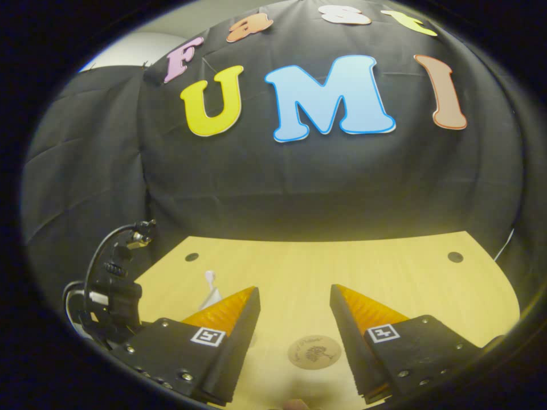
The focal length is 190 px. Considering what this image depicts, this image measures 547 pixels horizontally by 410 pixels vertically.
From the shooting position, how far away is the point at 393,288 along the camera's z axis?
293 mm

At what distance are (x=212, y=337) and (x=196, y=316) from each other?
0.032 meters

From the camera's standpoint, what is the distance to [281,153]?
21.77 inches

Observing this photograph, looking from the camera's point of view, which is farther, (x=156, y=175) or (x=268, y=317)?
(x=156, y=175)

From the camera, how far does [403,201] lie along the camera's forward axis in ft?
1.416

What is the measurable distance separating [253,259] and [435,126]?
0.686 m

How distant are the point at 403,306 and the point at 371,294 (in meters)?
0.081

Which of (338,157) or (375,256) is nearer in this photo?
(375,256)

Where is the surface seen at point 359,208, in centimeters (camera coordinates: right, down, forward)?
(25.5, 1.0, 49.9)

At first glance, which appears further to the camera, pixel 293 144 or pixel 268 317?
pixel 293 144

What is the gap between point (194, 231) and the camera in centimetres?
80.0

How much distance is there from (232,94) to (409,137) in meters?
0.596

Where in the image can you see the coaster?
[314,352]

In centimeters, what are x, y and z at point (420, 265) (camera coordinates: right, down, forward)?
(36.9, 17.3, 32.7)

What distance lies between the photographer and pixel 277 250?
546 mm

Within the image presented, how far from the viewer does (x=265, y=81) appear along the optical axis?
0.482 meters

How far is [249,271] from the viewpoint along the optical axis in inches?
18.23

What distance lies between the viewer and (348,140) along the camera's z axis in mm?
442
